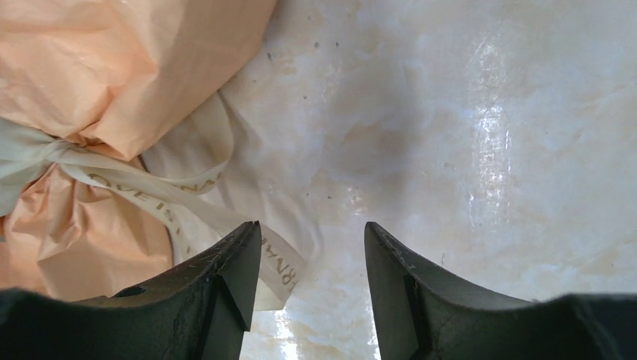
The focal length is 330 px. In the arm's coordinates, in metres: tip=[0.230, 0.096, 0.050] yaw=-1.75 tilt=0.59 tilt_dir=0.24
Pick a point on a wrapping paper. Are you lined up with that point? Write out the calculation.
Wrapping paper: at (113, 65)
Where the gripper would land: (329, 196)
Offset right in the image ≈ -0.088 m
Offset up in the image ≈ 0.069 m
Image right, in the arm's axes = (cos(yaw), sin(yaw)) = (cos(-1.75), sin(-1.75)) = (-0.178, -0.984)
Image up, in the arm's axes = (-sin(yaw), cos(yaw)) = (0.984, -0.178)
Move = offset right × image right + offset up × image up = -0.088 × (-0.178, -0.984) + 0.069 × (0.984, -0.178) = (0.084, 0.074) m
Target = tip + move = (0.230, 0.096) + (0.084, 0.074) = (0.314, 0.170) m
Distance to move = √(0.084² + 0.074²) = 0.112 m
Lined up (within 0.02 m)? 0.112 ≥ 0.02, so no
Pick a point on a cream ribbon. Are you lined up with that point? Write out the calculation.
Cream ribbon: at (31, 150)
Where the gripper would land: (329, 196)
Offset right in the image ≈ -0.157 m
Offset up in the image ≈ 0.026 m
Image right, in the arm's axes = (cos(yaw), sin(yaw)) = (cos(-1.75), sin(-1.75)) = (-0.178, -0.984)
Image up, in the arm's axes = (-sin(yaw), cos(yaw)) = (0.984, -0.178)
Move = offset right × image right + offset up × image up = -0.157 × (-0.178, -0.984) + 0.026 × (0.984, -0.178) = (0.054, 0.150) m
Target = tip + move = (0.230, 0.096) + (0.054, 0.150) = (0.284, 0.246) m
Distance to move = √(0.054² + 0.150²) = 0.159 m
Lined up (within 0.02 m)? 0.159 ≥ 0.02, so no
